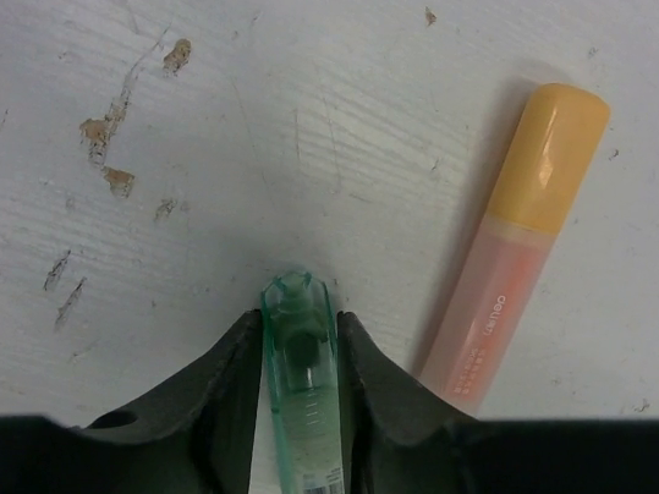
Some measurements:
How far into the scene is the point at (591, 415), counting from the camera? Roughly is fine.

18 cm

is the camera less than 8 cm away from the point at (59, 147)
Reply YES or NO.

NO

Tell me how far it is between the point at (59, 147) and the point at (213, 115). Roughly is fine.

4 cm

How far off is the point at (516, 339) from whoever took this picture? Roughly is fine.

17 cm

